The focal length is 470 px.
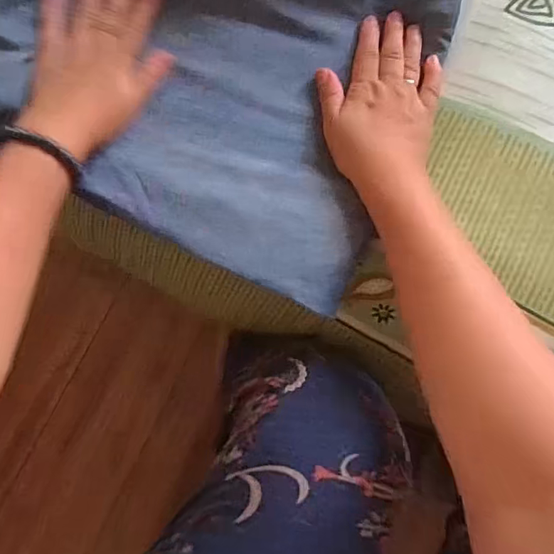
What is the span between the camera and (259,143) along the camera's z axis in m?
0.39

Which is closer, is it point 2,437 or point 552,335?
point 552,335

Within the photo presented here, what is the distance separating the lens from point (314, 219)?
386 millimetres

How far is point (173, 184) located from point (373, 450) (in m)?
0.25

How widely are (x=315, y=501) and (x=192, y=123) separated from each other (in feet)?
0.98

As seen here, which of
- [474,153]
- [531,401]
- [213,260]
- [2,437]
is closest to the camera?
[531,401]

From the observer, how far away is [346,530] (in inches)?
13.59

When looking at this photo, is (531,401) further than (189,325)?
No

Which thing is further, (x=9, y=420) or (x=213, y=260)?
(x=9, y=420)

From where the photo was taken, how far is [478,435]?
30.8 centimetres

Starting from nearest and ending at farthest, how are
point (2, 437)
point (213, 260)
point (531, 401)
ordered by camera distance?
1. point (531, 401)
2. point (213, 260)
3. point (2, 437)

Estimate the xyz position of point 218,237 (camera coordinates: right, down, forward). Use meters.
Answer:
(-0.050, -0.035, 0.377)

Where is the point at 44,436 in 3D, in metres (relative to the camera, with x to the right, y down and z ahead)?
(-0.395, 0.258, 0.805)

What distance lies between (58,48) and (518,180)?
0.41 m

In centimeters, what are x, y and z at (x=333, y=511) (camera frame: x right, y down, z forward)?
(3.3, 14.7, 34.4)

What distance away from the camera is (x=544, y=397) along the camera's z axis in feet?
0.96

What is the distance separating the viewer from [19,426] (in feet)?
2.62

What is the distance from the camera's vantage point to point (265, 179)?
1.275 feet

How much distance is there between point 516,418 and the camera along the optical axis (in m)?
0.29

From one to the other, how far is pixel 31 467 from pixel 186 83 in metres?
0.72

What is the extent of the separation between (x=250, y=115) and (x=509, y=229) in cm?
23.8

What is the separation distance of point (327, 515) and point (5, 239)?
0.28 meters

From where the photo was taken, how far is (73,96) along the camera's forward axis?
0.35 m
